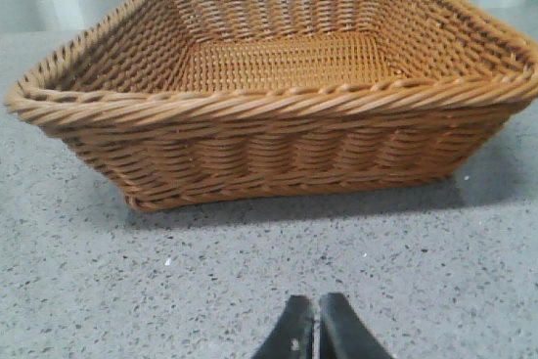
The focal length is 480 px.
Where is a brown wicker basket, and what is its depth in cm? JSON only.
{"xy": [196, 102], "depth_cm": 18.6}
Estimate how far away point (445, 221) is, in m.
0.231
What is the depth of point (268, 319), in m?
0.183
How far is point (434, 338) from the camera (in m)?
0.173
